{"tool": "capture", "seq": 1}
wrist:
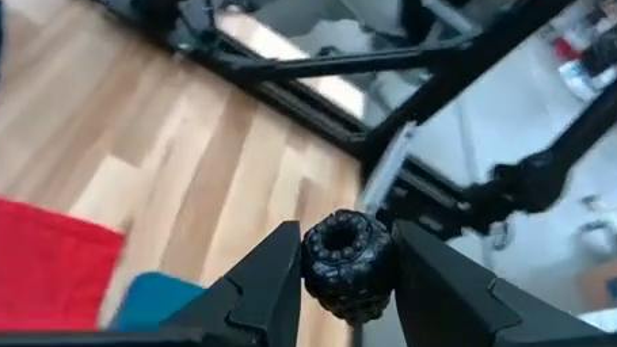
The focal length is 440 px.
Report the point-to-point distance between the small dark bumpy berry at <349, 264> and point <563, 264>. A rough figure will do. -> 3424 millimetres
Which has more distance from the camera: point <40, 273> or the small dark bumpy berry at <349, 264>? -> Point <40, 273>
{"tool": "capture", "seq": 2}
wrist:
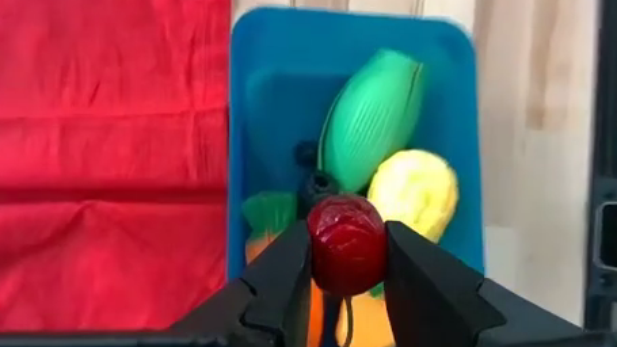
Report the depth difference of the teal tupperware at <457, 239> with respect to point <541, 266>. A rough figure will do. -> -57 millimetres
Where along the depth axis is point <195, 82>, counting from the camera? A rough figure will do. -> 273 millimetres
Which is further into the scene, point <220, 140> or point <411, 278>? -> Point <220, 140>
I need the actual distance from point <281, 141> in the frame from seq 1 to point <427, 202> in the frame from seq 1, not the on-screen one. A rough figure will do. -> 281 millimetres
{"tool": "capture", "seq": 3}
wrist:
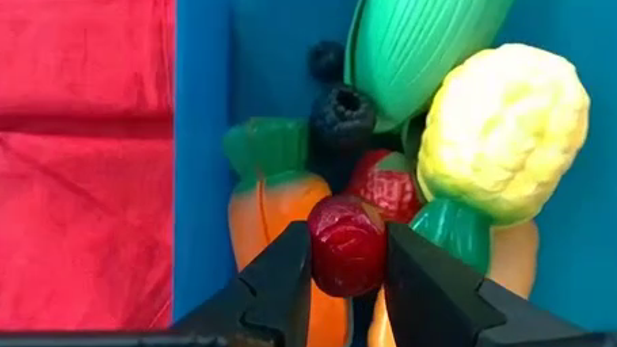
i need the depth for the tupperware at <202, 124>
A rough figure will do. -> 133 millimetres
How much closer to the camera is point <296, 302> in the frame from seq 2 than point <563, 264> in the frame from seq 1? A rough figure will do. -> 2909 millimetres
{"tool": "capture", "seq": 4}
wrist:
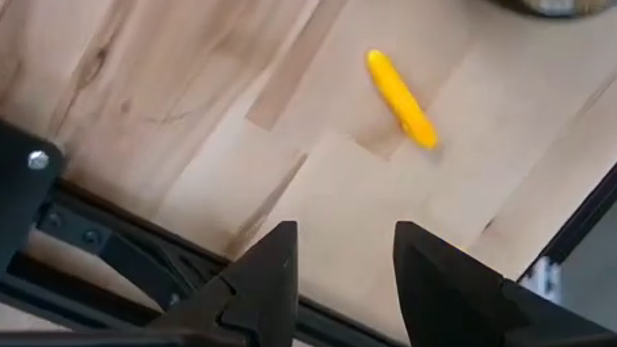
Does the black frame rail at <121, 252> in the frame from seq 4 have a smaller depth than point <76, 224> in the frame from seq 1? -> Yes
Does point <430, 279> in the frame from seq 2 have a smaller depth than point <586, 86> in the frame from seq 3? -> Yes
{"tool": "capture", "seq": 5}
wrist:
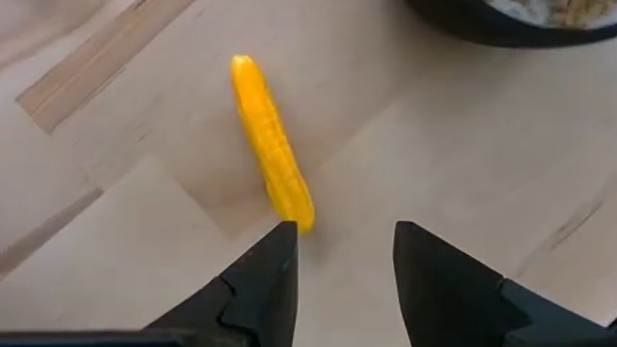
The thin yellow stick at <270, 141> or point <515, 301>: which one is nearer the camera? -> Point <515, 301>
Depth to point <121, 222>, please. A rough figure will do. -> 163 millimetres
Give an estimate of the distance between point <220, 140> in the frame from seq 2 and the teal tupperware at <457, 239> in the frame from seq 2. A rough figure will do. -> 146 millimetres
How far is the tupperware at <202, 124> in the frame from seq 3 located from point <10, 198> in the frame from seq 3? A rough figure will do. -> 96 millimetres
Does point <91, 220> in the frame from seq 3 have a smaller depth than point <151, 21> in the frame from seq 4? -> Yes
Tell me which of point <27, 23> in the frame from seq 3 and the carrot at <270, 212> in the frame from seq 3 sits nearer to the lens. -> The carrot at <270, 212> in the frame from seq 3
